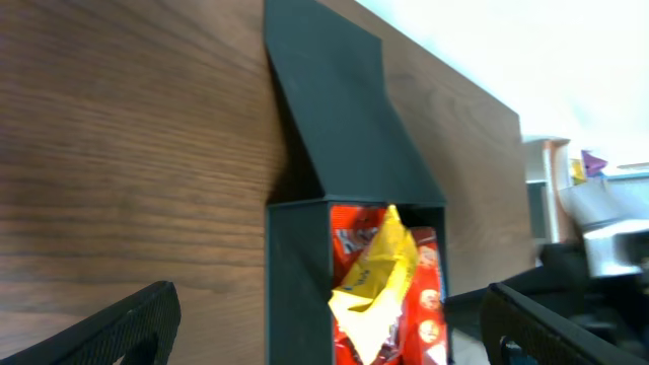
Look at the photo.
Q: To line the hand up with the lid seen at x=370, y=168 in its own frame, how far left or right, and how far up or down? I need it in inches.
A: right: 1.6 inches and down: 2.1 inches
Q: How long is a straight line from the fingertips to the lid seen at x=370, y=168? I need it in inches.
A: 9.1 inches
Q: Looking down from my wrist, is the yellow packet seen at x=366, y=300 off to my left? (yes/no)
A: no
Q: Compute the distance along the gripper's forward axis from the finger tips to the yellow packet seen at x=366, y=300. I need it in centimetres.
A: 10.8 centimetres
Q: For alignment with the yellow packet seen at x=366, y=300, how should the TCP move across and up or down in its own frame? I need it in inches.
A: right: 1.2 inches and down: 4.4 inches
